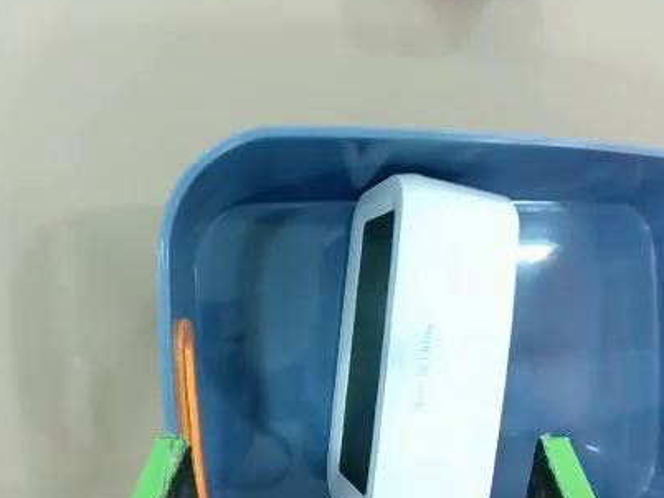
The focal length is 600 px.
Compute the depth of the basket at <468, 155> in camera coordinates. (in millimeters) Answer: 220 millimeters.
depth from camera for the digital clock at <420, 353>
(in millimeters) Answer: 201 millimeters.
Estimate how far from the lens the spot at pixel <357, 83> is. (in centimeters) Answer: 29.7 centimeters.
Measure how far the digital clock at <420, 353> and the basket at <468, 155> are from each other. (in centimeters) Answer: 7.6 centimeters.
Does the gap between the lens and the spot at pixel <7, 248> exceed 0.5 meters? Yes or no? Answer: No.
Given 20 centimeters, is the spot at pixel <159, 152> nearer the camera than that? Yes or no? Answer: No.
